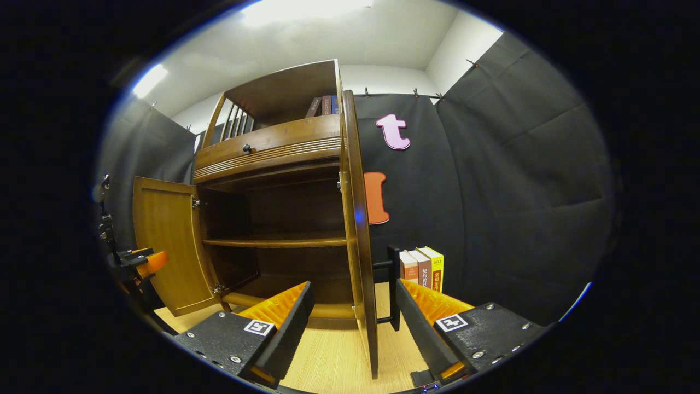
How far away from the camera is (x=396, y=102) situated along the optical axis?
3.506ft

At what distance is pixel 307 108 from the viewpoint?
34.54 inches

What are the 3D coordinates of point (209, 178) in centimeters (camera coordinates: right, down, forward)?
(-48.5, -8.7, 44.9)

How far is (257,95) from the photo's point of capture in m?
0.658

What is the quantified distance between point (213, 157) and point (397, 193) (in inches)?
36.67

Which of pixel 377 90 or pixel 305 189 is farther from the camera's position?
pixel 377 90

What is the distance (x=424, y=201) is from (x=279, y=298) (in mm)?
982

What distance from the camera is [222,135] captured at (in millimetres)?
645

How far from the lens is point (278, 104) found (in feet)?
2.595

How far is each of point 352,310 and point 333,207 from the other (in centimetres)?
48.1

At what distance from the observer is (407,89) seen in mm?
1464

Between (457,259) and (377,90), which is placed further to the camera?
(377,90)

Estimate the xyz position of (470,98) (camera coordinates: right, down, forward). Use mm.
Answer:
(739, -726, 710)

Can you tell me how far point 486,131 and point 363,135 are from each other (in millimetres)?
760

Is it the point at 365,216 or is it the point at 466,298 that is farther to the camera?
the point at 466,298

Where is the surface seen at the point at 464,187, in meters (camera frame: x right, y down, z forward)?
(0.694, -0.096, 0.915)

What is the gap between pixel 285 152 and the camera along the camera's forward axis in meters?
0.444

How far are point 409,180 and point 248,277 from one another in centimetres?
106.2

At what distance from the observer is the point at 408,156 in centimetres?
100.1

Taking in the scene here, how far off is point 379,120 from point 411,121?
0.729 ft

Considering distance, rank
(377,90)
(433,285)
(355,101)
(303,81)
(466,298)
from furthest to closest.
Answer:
1. (377,90)
2. (355,101)
3. (466,298)
4. (303,81)
5. (433,285)

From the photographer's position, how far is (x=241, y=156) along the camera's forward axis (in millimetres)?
453

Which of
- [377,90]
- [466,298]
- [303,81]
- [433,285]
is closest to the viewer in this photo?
[433,285]
